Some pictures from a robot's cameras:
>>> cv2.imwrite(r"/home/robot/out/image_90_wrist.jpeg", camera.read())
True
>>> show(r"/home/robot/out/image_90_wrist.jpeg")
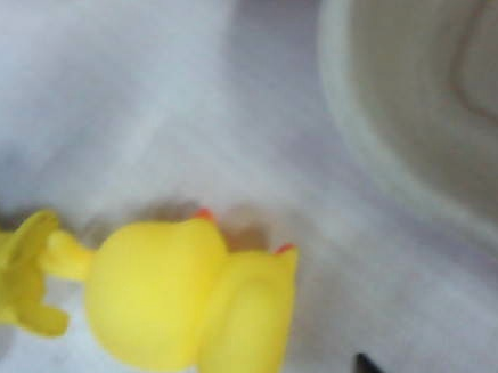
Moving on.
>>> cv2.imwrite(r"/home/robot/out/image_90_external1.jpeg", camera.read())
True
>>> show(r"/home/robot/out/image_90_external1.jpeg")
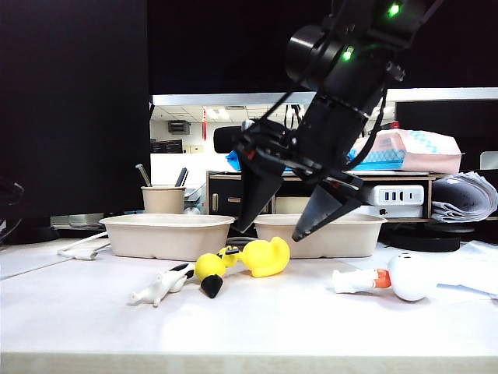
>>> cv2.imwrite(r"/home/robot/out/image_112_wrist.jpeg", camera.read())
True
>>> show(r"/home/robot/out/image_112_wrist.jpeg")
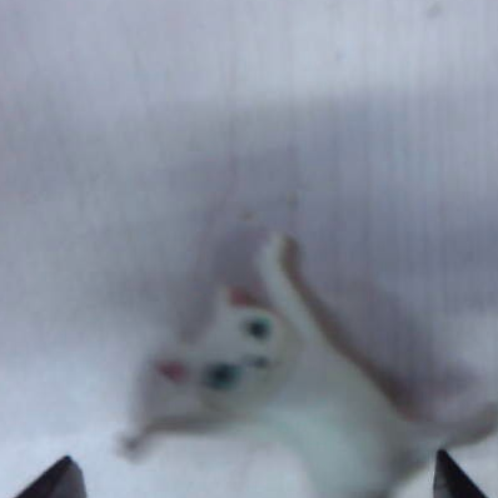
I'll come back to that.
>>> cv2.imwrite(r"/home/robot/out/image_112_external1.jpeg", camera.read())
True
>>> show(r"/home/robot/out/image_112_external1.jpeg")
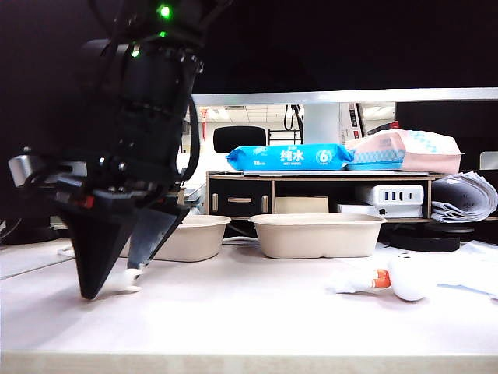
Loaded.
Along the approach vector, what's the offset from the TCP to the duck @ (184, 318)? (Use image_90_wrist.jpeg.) 1.7 centimetres.
